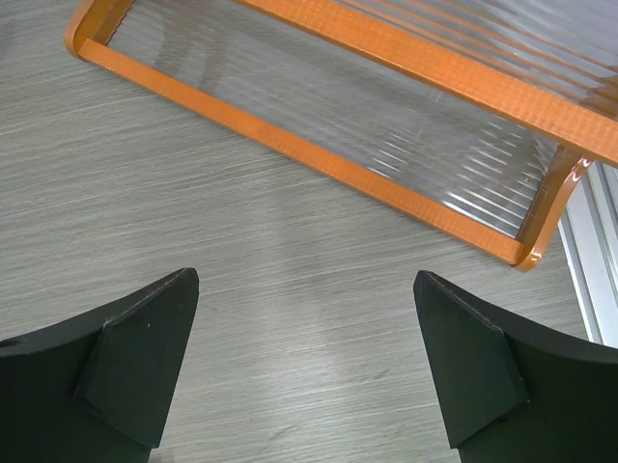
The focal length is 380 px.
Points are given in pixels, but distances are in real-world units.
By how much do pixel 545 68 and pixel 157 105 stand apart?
380mm

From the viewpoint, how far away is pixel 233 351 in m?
0.351

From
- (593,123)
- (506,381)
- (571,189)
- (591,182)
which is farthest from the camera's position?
(591,182)

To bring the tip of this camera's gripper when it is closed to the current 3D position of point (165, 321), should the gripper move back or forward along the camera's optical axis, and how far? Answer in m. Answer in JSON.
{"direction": "back", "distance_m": 0.033}

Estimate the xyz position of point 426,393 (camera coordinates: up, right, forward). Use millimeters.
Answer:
(-145, 103, 335)

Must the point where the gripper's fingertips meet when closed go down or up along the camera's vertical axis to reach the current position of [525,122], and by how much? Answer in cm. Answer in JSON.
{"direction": "up", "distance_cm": 7.4}

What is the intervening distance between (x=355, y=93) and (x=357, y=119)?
27 millimetres

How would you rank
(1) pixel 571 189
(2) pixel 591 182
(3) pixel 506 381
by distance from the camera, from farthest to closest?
(2) pixel 591 182, (1) pixel 571 189, (3) pixel 506 381

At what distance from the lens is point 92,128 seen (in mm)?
389

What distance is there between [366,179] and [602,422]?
0.294m

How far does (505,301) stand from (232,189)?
27.7 centimetres

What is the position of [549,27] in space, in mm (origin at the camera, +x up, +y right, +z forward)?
(197, 231, 362)

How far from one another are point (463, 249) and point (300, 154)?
17.5cm

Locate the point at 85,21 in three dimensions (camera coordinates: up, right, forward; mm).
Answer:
(205, -220, 365)

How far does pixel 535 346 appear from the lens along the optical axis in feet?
0.239

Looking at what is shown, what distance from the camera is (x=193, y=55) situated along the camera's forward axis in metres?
0.382

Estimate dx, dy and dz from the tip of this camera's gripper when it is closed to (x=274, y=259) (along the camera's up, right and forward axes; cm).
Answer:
(-0.9, -3.1, 21.0)

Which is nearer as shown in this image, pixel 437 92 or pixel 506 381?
pixel 506 381

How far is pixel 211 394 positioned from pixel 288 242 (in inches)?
6.16

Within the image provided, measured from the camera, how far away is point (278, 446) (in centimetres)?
33.7

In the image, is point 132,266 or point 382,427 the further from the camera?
point 132,266

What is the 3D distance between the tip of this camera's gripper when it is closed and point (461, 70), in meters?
0.148

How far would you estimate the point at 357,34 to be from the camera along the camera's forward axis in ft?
0.703

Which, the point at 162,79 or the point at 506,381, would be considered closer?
the point at 506,381

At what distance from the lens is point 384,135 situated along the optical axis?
368 mm

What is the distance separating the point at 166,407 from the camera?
120mm

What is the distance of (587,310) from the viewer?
33.6 centimetres
